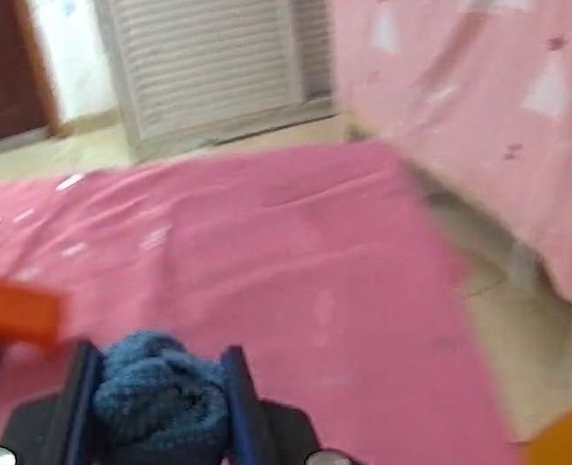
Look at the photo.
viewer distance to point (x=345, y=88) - 1.8 m.
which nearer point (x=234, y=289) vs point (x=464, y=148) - Point (x=234, y=289).
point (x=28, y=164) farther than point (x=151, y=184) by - 2.0 m.
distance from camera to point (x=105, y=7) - 1.9 m.
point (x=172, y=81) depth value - 2.2 m.
